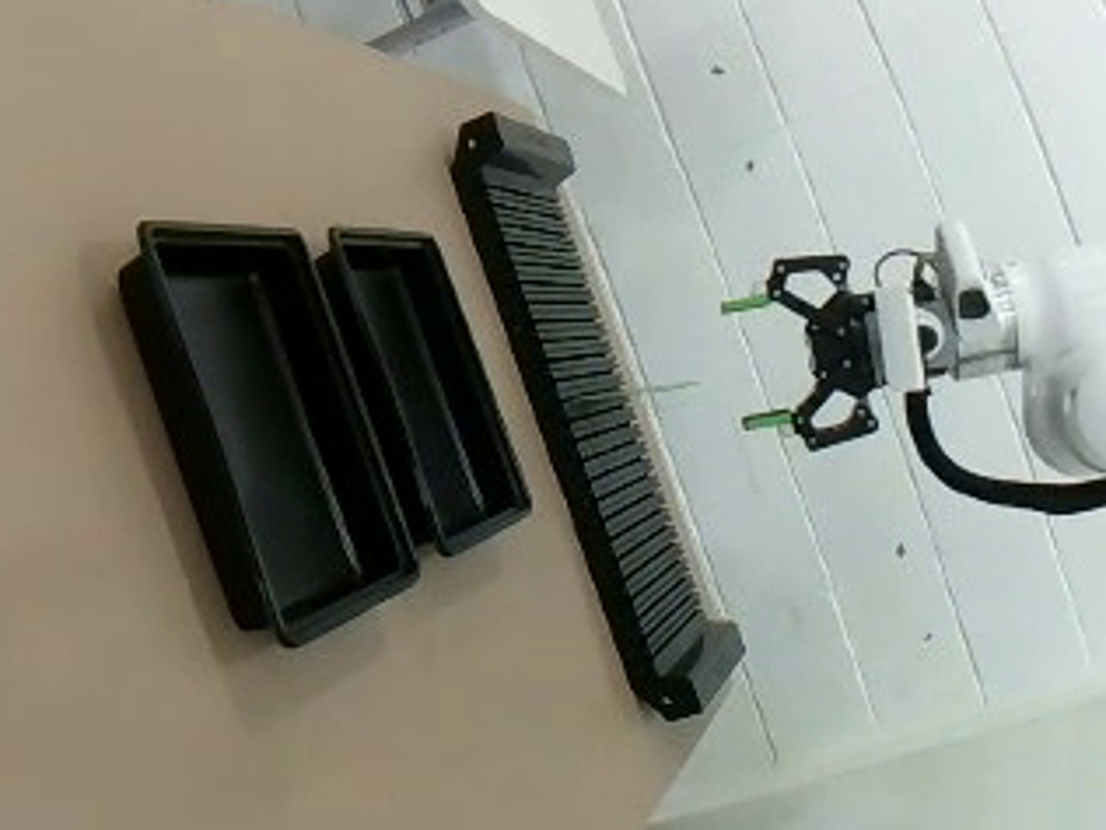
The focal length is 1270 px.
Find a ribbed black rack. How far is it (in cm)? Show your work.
Location: (677, 653)
Edge pixels: (492, 113), (701, 707)
Size in the image = sqrt((701 - 492)**2 + (707 - 113)**2) = 630 px
Real size ~ 47.4 cm
Depth = focal length * real size / size in the image = 1270 * 47.4 / 630 = 95.6 cm
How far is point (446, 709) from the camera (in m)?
0.67
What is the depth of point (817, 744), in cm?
215.5
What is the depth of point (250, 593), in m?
0.52
